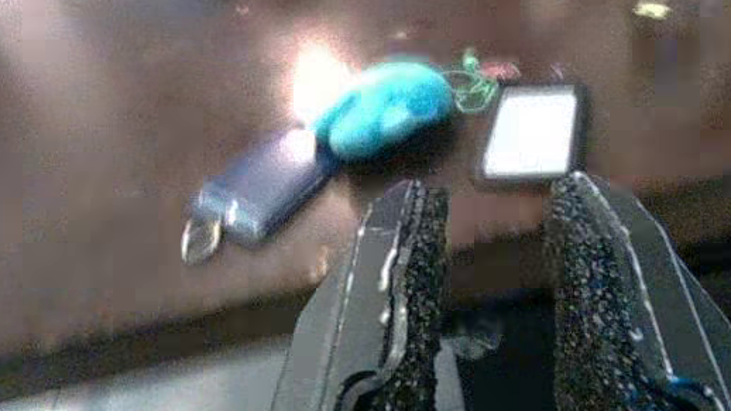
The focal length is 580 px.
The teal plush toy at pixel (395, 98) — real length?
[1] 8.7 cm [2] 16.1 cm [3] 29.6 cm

1

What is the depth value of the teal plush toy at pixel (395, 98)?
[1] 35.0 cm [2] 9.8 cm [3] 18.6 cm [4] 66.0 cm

1

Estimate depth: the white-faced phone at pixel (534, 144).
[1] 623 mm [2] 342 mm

2

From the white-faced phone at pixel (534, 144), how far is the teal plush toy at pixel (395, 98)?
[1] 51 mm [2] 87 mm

2

